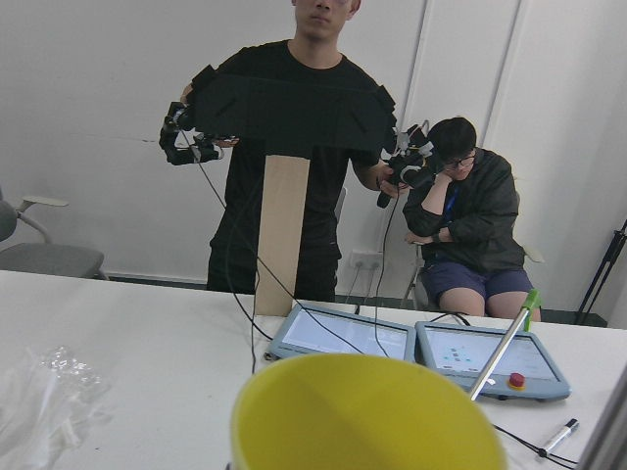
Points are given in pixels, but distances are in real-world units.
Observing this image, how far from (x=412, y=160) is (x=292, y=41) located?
557mm

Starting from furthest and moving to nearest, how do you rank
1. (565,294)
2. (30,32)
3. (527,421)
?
(565,294) > (30,32) > (527,421)

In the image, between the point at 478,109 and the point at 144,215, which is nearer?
the point at 478,109

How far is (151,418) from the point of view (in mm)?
776

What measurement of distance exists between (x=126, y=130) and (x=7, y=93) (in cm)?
57.8

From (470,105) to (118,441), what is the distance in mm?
2098

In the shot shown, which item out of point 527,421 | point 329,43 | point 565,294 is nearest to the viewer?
point 527,421

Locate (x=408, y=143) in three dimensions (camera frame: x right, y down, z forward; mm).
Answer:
(213, -213, 1031)

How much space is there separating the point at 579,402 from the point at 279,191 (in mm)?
769

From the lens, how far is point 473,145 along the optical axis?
1.903 m

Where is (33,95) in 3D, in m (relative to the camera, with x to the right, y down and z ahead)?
(-1.348, -0.685, 2.183)

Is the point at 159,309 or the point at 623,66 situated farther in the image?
the point at 623,66

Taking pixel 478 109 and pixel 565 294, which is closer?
pixel 478 109

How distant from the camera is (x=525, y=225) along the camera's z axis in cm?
247.9

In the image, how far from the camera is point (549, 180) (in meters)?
2.382

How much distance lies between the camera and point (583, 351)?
112.0 centimetres

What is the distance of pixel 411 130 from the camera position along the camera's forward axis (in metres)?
1.048

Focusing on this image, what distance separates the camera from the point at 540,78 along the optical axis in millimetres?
2189

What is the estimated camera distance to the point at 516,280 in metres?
1.884

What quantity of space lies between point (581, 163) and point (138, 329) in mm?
2293

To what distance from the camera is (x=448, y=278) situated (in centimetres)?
187.3

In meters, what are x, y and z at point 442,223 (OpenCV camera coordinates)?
(0.569, -0.062, 2.024)

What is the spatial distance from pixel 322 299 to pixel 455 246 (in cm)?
81.4
